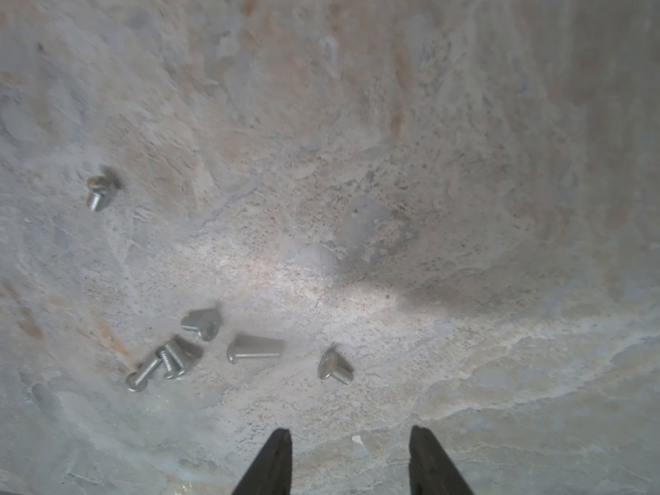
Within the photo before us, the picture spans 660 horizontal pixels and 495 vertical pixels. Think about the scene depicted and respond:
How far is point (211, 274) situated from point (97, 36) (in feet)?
0.276

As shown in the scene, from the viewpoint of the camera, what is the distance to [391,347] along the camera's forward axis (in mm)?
135

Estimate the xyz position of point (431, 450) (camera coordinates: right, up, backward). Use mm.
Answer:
(27, -49, -77)

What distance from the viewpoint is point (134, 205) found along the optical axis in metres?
0.131

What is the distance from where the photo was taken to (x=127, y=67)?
11.4 cm

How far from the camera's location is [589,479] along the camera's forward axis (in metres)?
0.142

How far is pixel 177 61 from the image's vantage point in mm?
110

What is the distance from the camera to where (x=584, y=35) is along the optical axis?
89 millimetres

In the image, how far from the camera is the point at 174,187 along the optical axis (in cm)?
12.6

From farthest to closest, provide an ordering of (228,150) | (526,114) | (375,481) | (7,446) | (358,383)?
(7,446) > (375,481) > (358,383) > (228,150) > (526,114)

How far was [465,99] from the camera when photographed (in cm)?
9.9

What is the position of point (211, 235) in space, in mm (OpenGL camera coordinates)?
(-48, 4, -130)

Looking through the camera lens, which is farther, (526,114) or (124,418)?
(124,418)

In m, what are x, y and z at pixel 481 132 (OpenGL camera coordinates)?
(0.050, 0.035, -0.101)

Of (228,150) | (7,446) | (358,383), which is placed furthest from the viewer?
(7,446)

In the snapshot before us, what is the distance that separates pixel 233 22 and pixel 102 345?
0.150 m

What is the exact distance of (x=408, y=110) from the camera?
10.3 cm

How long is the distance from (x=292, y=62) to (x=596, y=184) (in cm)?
10.8

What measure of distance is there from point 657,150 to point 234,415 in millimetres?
203

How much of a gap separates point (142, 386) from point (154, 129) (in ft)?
0.377

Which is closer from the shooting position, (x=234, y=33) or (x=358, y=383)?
(x=234, y=33)

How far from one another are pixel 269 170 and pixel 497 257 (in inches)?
3.55

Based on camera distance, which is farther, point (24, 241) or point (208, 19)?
point (24, 241)
